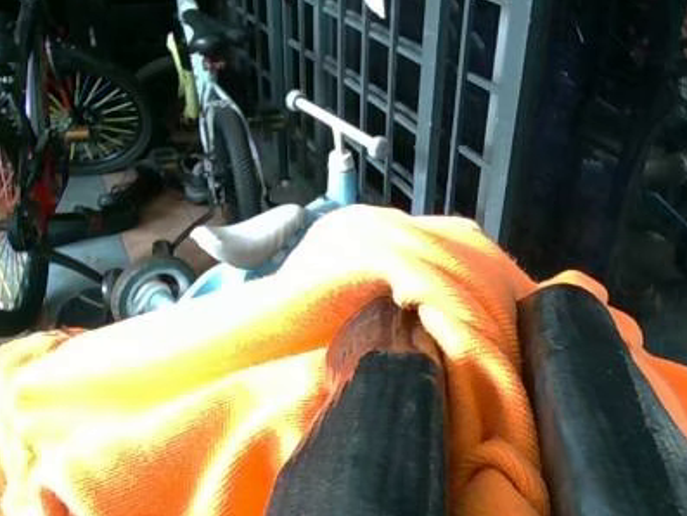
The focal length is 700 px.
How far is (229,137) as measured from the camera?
4.693 ft

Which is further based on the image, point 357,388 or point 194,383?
point 194,383

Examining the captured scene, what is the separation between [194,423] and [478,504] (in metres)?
0.05

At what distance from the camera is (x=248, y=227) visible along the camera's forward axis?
1.26 meters

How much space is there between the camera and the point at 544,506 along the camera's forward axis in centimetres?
6.3

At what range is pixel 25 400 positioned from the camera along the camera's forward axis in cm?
13.2

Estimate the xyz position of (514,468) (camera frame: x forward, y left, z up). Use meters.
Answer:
(0.066, -0.016, -0.020)

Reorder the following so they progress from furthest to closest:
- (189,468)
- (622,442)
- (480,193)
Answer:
(480,193), (189,468), (622,442)

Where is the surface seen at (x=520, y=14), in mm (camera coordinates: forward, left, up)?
(996, -253, 348)

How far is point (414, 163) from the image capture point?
126.2cm

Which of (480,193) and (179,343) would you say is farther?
(480,193)

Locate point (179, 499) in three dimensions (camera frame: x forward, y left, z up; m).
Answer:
(0.102, 0.023, -0.034)

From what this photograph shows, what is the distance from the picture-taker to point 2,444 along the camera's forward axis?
14.7 cm

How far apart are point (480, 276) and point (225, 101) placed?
1.57 meters

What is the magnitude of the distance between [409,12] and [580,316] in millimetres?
1252

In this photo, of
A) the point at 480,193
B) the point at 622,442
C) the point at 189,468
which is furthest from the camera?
the point at 480,193

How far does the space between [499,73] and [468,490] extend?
1.08 metres

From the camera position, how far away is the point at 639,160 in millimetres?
1171

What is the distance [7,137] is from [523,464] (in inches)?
59.59

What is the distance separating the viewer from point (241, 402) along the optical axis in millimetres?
106

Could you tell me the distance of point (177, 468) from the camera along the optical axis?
0.10 metres

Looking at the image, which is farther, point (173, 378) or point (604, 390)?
point (173, 378)
